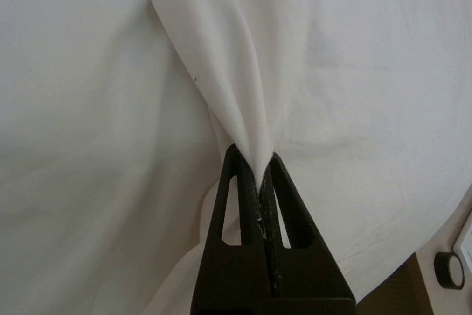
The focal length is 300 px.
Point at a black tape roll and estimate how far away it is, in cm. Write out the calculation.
Pixel: (447, 262)
Opposite edges: (449, 252), (449, 288)
Size in pixels = 288 − 252 = 36 px
True size ≈ 5.3 cm
Distance from the camera = focal length × true size / size in pixels = 300 × 5.3 / 36 = 44.2 cm
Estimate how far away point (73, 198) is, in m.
0.14
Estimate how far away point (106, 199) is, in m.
0.14
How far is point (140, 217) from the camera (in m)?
0.15
